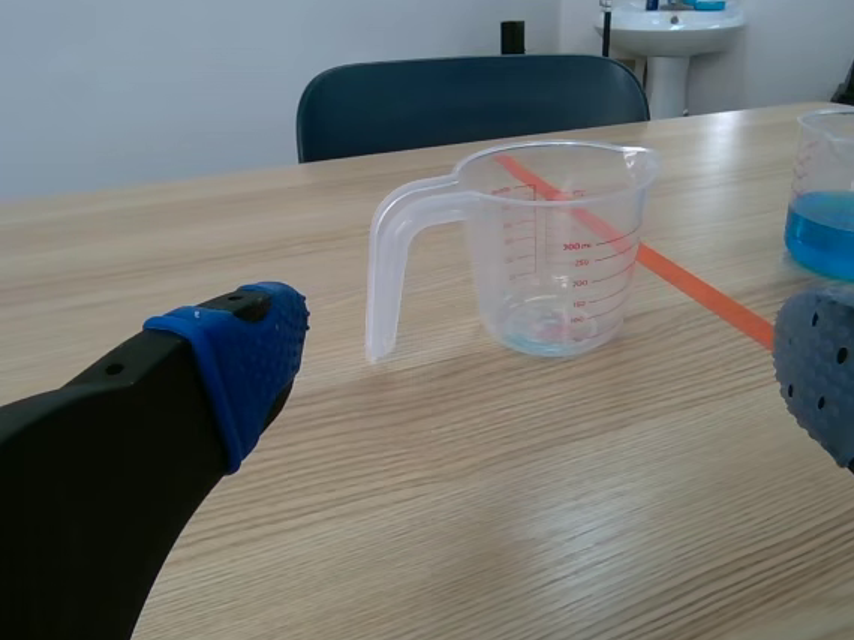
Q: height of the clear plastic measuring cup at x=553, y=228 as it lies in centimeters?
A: 8.7 centimetres
